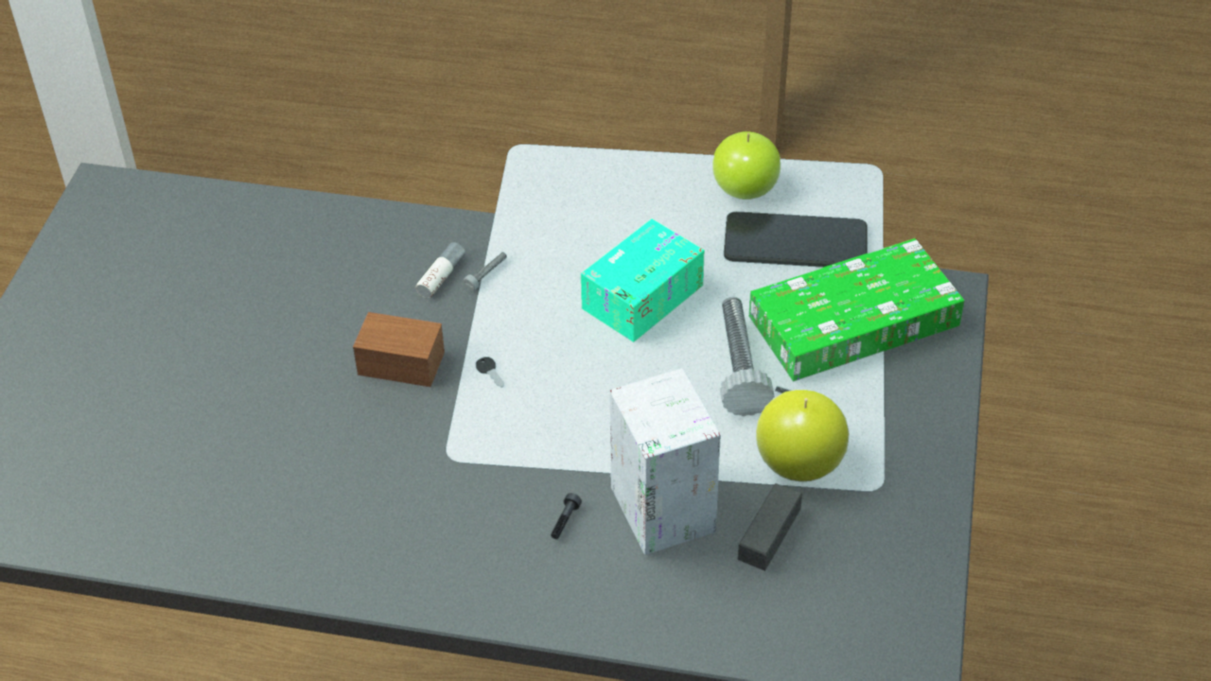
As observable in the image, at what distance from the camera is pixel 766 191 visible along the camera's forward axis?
1.827m

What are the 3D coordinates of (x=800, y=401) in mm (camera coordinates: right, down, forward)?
(168, 53, 1562)

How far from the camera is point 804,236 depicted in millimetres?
1799

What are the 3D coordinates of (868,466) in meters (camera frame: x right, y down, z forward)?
(0.234, 0.112, 1.607)

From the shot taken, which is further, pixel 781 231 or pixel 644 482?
pixel 781 231

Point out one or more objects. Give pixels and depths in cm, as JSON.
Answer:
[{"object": "box", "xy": [664, 460], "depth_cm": 146.0}]

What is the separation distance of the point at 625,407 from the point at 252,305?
458 mm

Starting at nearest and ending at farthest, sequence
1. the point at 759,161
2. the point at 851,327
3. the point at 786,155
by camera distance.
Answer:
the point at 851,327, the point at 759,161, the point at 786,155

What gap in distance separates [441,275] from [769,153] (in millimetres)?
350

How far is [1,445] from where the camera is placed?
1638 millimetres

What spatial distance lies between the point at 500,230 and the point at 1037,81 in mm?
1924

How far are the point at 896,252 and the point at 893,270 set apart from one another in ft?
0.087

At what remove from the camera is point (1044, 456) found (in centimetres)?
282.8

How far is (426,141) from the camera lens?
336.3 centimetres

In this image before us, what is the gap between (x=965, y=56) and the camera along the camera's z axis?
11.544 feet

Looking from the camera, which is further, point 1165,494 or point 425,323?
point 1165,494

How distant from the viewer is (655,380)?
150.5cm

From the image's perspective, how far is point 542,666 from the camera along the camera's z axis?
149.9 centimetres
